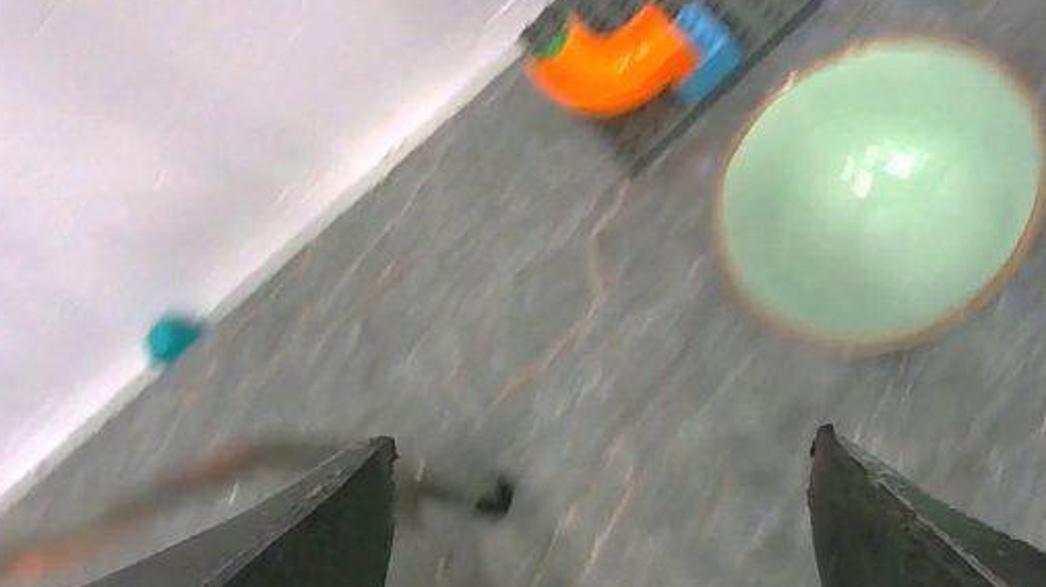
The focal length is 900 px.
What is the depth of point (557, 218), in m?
0.475
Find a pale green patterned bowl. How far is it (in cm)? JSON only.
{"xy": [887, 170], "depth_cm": 34.5}
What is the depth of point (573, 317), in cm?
45.0
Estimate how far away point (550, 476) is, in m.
0.430
